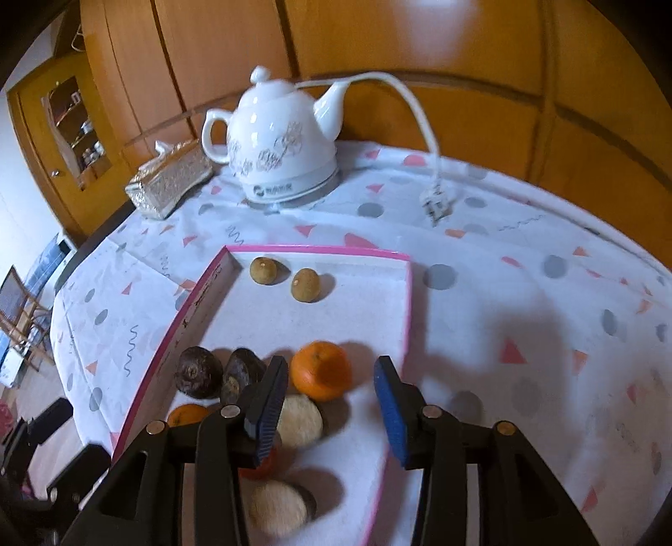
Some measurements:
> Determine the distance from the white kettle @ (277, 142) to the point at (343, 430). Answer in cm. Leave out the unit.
29.9
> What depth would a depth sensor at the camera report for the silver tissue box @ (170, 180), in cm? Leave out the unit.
39.8
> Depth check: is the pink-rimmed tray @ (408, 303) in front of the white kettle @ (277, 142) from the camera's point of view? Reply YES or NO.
YES.
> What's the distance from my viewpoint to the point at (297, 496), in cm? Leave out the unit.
10.6
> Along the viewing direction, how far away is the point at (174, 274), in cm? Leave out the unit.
29.2
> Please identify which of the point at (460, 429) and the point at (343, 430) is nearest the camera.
point at (460, 429)
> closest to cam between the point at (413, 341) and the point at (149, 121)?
point at (413, 341)
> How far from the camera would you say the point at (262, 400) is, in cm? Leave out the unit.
8.5
